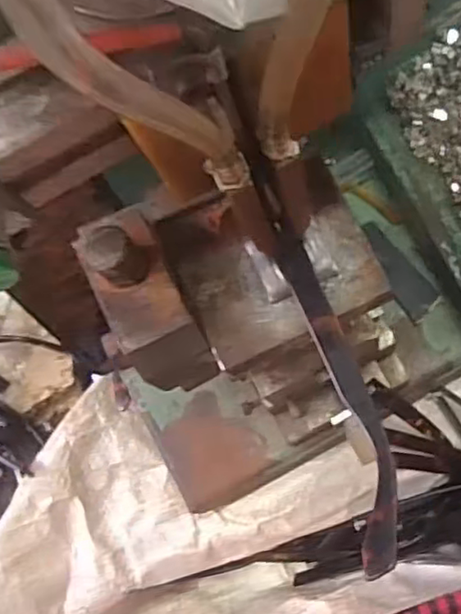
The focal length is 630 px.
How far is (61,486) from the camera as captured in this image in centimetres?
45.3

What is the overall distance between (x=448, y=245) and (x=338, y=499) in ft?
0.64

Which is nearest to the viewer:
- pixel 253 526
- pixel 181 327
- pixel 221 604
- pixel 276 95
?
pixel 276 95

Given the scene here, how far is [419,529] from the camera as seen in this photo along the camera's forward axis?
0.47 m

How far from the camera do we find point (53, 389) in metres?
0.50

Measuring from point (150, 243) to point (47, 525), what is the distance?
260 millimetres

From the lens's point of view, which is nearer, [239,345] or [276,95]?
[276,95]

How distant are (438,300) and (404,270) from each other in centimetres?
3.1

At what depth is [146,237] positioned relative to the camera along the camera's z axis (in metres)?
0.28

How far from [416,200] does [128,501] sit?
0.29 metres

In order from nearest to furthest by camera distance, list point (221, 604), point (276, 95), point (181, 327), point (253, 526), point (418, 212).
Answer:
point (276, 95), point (181, 327), point (418, 212), point (253, 526), point (221, 604)

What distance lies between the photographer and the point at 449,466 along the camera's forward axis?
16.91 inches

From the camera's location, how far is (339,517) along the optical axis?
0.45 metres

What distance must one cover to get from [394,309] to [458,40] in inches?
7.07

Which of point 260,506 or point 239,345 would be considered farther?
point 260,506

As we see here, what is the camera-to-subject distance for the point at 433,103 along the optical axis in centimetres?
41.9

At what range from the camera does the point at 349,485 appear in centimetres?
43.6

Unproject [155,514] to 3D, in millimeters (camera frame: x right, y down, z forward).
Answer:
(-53, 151, 451)

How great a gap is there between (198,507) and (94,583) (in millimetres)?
106

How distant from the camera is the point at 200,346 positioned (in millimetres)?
268

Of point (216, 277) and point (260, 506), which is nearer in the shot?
point (216, 277)

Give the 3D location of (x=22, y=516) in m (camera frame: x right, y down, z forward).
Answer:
(-0.139, 0.145, 0.443)

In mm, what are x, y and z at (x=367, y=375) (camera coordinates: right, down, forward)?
(81, 42, 364)
